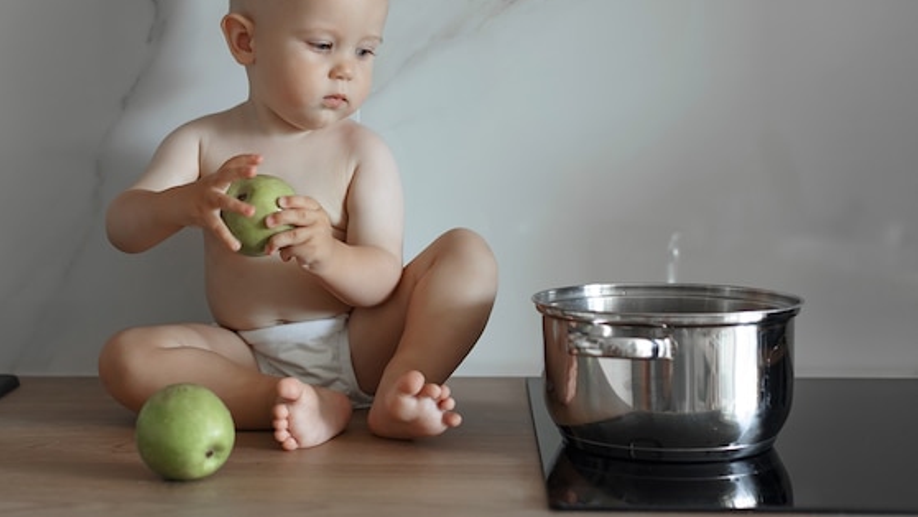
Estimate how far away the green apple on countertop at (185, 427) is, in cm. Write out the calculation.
Edge pixels: (135, 432), (235, 432)
Physical size ≈ 8.3 cm
Size in pixels = 235 − 135 = 100 px
Focal length ≈ 1280 px
Depth = focal length × physical size / size in pixels = 1280 × 8.3 / 100 = 106.2 cm
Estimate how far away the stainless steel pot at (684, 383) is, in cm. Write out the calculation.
Edge pixels: (542, 371), (793, 371)
Physical size ≈ 21.2 cm
Size in pixels = 793 − 542 = 251 px
Depth = focal length × physical size / size in pixels = 1280 × 21.2 / 251 = 108.1 cm
